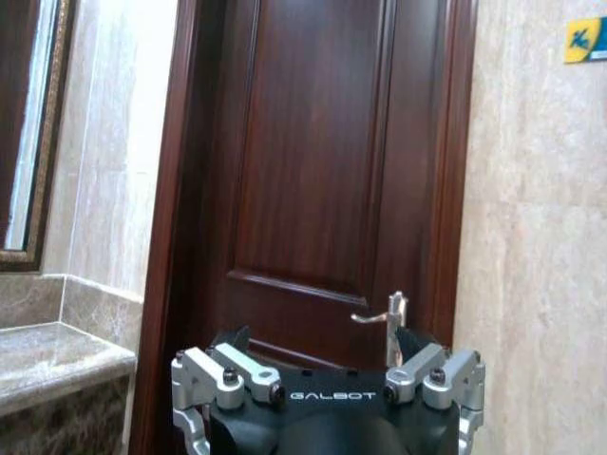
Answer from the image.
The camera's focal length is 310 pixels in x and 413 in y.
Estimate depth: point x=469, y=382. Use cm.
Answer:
15 centimetres, roughly.
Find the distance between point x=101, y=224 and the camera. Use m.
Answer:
Around 1.02 metres.
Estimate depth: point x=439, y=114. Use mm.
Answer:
The camera is 649 millimetres from point x=439, y=114.
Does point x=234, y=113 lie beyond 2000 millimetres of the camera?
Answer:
no
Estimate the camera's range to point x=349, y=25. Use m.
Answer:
0.86 metres, roughly.
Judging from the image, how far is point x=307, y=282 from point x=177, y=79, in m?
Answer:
approx 0.59 metres
